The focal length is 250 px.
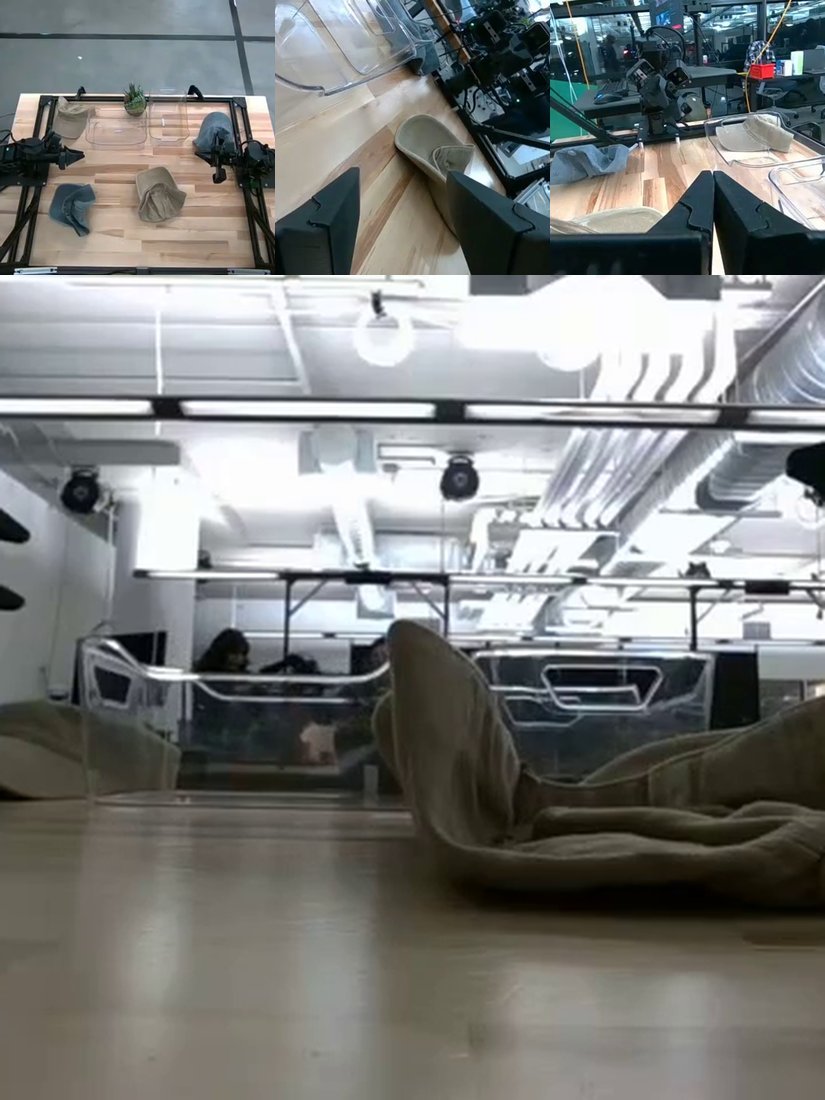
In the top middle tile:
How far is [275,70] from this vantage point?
25.6cm

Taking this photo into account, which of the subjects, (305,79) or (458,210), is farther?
(305,79)

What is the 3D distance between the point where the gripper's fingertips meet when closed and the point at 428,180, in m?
0.31

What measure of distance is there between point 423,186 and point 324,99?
204mm

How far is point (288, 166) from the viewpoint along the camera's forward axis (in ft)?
0.71

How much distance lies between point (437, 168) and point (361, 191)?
172 mm

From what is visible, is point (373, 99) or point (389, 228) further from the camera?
point (373, 99)

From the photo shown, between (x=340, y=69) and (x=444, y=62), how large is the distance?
49.2 cm

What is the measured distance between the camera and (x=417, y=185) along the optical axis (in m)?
0.39

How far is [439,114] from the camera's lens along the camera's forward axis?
2.072 ft

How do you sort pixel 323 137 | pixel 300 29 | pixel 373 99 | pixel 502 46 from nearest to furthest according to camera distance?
pixel 323 137
pixel 300 29
pixel 373 99
pixel 502 46

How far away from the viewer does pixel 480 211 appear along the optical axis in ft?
0.26

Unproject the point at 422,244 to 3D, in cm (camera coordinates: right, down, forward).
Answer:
(1.3, 14.3, 33.0)

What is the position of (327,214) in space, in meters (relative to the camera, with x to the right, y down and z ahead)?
(-0.022, 0.020, 0.062)

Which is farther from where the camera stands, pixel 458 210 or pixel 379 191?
pixel 379 191

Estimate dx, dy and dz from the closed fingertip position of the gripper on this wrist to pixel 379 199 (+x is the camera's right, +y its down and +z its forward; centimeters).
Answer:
(-4.1, 5.6, 19.0)

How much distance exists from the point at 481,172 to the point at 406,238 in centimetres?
44.0

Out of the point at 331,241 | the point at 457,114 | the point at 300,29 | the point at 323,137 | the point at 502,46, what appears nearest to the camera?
the point at 331,241

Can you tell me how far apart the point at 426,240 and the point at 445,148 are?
17.9 centimetres

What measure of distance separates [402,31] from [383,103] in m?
0.25

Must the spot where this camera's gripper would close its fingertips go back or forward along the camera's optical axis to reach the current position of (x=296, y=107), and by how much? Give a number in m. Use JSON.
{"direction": "forward", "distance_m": 0.149}

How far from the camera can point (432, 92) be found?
2.219 ft

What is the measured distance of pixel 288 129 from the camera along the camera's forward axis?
0.24m

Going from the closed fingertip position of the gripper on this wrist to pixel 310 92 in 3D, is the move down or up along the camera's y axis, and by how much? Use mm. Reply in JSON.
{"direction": "up", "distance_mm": 73}

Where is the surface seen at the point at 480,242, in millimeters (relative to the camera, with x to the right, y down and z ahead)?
(21, 33, 78)

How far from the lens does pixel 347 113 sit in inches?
12.87

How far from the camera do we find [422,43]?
568 mm
